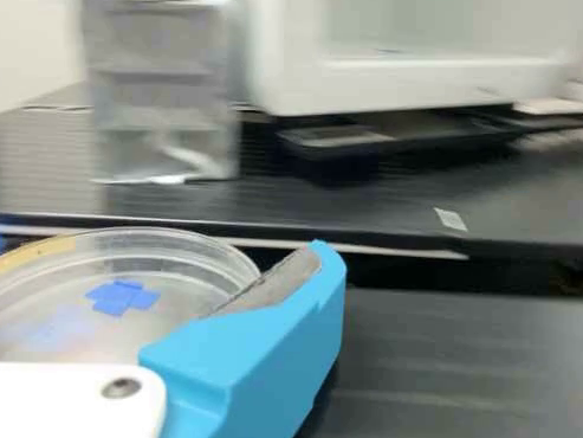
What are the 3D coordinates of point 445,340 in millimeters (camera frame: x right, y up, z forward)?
(54, -42, 183)

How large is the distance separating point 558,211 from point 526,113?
0.643ft

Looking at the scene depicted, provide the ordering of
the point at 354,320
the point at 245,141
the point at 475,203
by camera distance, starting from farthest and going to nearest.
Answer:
the point at 245,141, the point at 475,203, the point at 354,320

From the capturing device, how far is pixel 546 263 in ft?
0.916

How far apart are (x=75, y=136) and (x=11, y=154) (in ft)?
0.202

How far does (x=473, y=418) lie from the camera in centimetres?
15.2

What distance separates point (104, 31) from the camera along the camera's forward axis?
30.2 cm

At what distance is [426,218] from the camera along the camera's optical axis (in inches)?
11.75

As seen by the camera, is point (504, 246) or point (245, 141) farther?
point (245, 141)

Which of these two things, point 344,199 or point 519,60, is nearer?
point 344,199

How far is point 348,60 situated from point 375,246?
0.487 feet

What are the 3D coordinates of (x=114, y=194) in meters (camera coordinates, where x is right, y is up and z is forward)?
(-0.111, 0.015, 0.323)

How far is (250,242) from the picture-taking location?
0.947 feet

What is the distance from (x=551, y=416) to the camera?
154 mm

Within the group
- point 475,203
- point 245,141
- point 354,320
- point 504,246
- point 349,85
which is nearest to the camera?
point 354,320

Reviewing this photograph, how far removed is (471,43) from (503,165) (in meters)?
0.227

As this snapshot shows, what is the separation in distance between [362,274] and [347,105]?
0.137 metres

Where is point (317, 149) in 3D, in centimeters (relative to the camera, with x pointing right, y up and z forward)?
(1.6, 4.4, 32.4)

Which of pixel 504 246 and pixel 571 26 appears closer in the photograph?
pixel 504 246

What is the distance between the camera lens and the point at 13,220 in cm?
29.5

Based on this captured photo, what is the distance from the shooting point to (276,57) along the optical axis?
333mm

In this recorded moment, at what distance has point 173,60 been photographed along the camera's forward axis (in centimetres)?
31.4

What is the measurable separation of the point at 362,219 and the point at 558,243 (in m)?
0.103
